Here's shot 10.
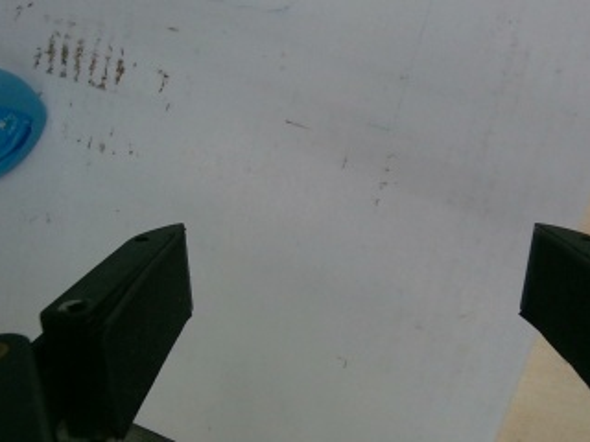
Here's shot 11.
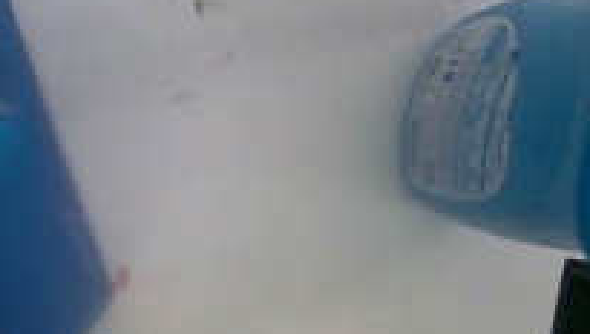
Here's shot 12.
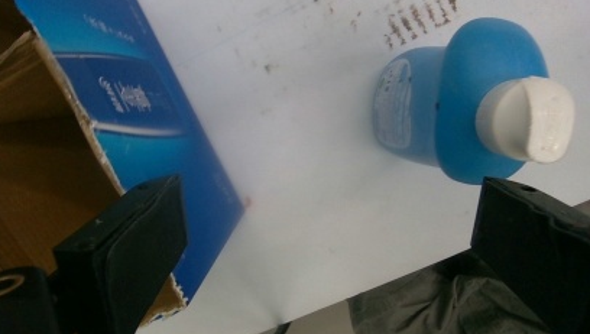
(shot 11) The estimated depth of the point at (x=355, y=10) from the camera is 30.5 cm.
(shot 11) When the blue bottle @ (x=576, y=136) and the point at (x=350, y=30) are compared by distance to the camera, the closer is the blue bottle @ (x=576, y=136).
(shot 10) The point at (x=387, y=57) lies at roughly 24.3 cm from the camera.
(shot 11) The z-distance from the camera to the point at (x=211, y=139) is 30.1 cm.
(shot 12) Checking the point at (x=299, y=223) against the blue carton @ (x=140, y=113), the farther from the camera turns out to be the point at (x=299, y=223).
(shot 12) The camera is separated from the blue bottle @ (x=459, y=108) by 14.4 cm.
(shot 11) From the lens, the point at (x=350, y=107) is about 30.8 cm away.
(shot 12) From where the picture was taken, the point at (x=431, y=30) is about 29.2 cm away.
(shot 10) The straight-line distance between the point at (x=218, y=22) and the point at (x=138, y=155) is 10.4 cm.
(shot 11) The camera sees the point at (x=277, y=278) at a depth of 31.0 cm.
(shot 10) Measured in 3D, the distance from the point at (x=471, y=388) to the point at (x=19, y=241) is 33.5 cm.
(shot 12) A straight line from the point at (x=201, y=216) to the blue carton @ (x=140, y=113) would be 8.2 cm long.
